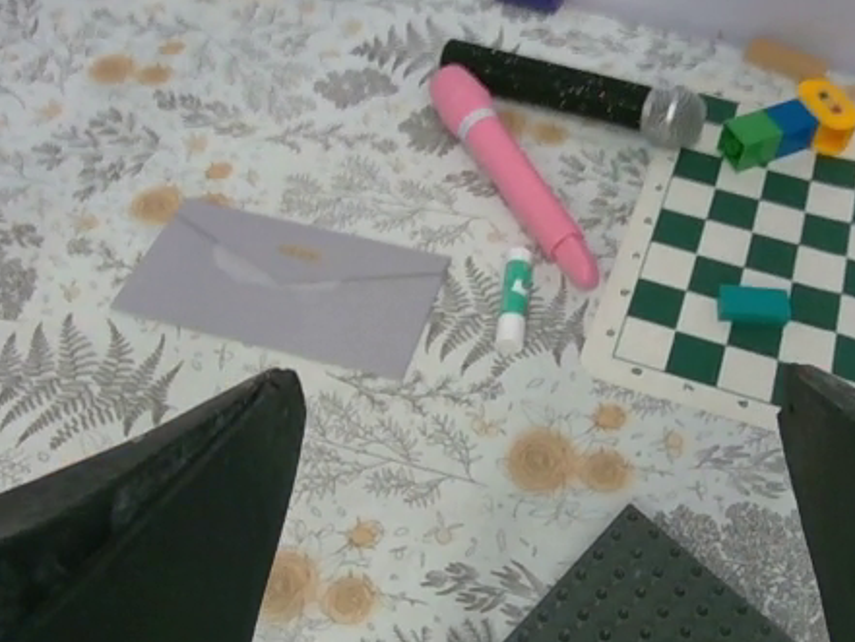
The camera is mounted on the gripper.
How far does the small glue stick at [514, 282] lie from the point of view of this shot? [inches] 24 in
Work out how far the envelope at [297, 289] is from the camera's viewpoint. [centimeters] 61 cm
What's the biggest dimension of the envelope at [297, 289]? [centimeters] 22 cm
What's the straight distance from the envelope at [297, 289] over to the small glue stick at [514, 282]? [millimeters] 159 mm
